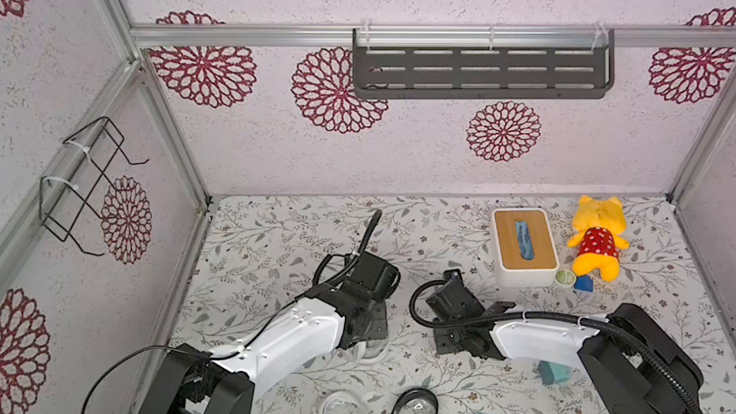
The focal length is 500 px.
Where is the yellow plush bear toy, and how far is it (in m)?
(598, 241), 1.064 m
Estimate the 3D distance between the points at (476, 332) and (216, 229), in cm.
73.7
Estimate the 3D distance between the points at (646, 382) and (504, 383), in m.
0.430
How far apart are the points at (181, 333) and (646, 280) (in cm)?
97.4
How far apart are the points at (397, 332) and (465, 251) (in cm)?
25.8
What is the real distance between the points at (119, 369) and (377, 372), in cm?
55.0
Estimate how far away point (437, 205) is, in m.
1.230
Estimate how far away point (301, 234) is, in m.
1.168
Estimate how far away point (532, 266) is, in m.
1.047
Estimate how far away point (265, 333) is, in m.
0.553
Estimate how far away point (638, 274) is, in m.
1.095
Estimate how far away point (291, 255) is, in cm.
112.8
